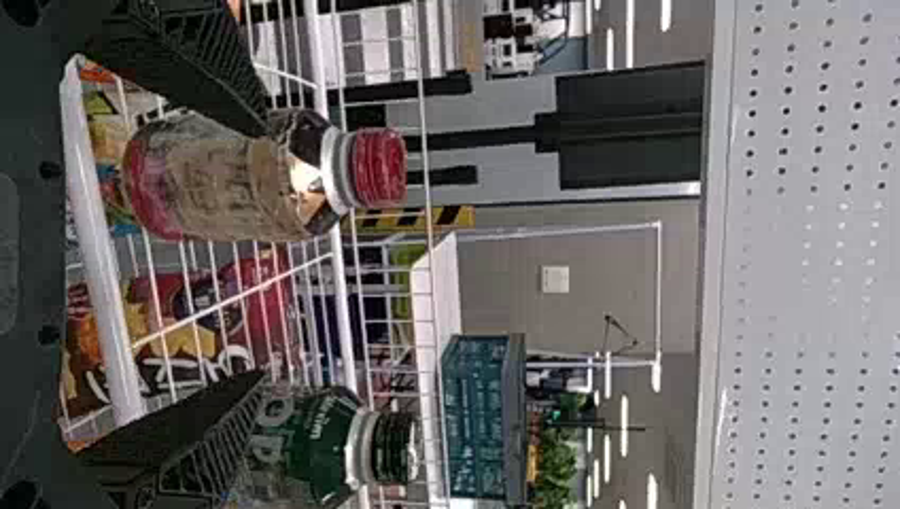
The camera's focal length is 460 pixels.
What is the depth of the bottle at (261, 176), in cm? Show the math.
True size ~ 13.2 cm
Endpoints: (124, 176), (404, 176)
Apparent size = 404 - 124 = 280 px
Depth = focal length * true size / apparent size = 460 * 13.2 / 280 = 21.7 cm
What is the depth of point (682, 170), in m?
1.30
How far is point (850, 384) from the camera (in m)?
0.40
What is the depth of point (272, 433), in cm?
28.1
